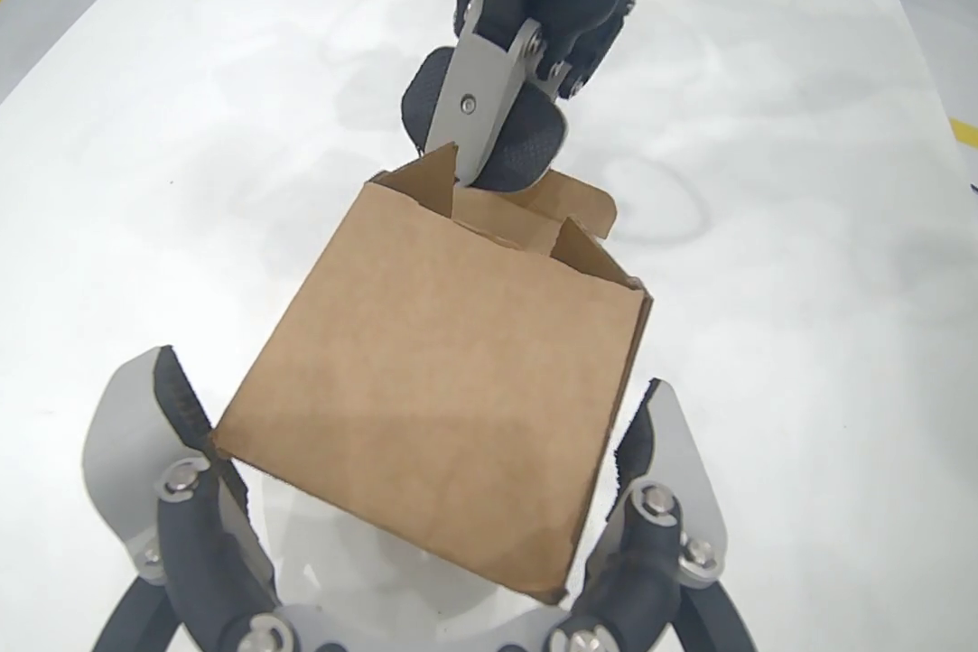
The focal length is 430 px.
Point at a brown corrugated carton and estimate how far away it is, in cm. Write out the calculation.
Location: (438, 382)
Opposite edges: (309, 274), (614, 417)
Size in the image = √((614 - 309)² + (417 - 274)²) = 337 px
Real size ≈ 8.1 cm
Distance from the camera = focal length · real size / size in the image = 430 · 8.1 / 337 = 10.3 cm
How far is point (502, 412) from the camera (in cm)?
9.5
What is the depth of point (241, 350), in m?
0.183
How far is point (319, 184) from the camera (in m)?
0.216
